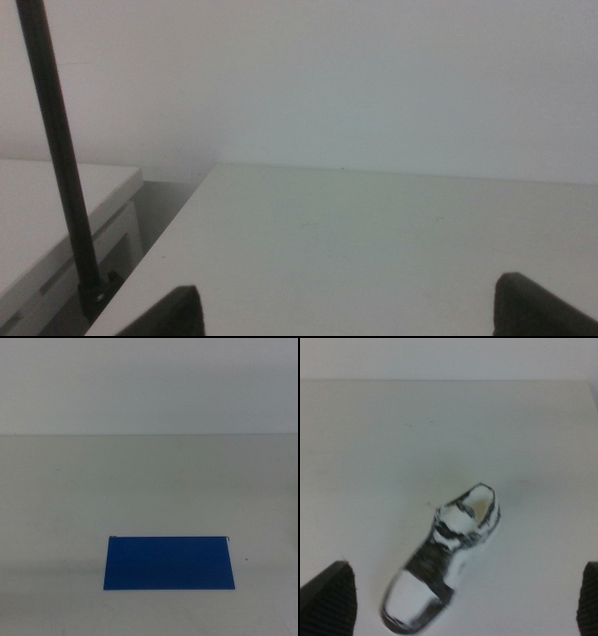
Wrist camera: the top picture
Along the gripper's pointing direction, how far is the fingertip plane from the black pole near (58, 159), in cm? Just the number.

31.5

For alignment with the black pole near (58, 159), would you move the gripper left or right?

left

